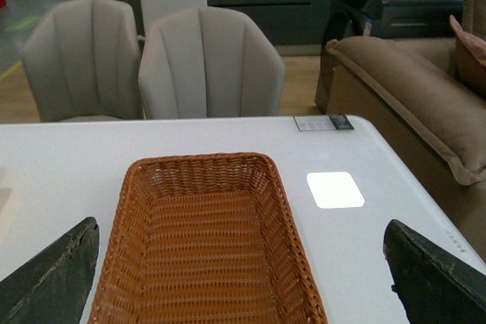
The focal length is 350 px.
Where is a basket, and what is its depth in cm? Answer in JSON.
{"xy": [206, 272], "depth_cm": 46.4}
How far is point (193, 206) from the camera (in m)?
0.570
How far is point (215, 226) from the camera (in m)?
0.533
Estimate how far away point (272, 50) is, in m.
1.089
